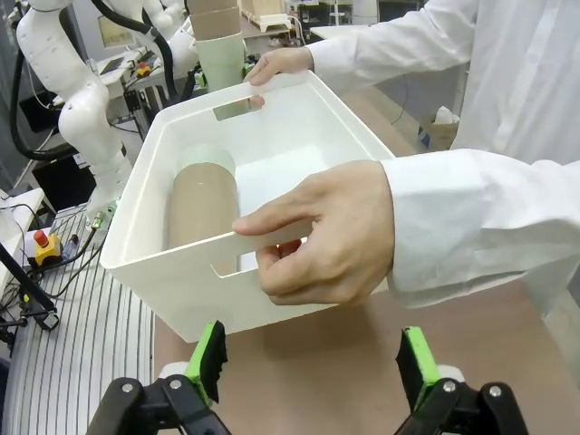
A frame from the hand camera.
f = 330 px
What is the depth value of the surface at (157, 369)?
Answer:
The camera is 41.8 centimeters from the surface at (157, 369).
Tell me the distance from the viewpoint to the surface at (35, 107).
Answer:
196.3 centimeters from the camera.
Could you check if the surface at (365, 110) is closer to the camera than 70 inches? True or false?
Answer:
True
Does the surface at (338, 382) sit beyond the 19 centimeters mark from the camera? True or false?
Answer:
True
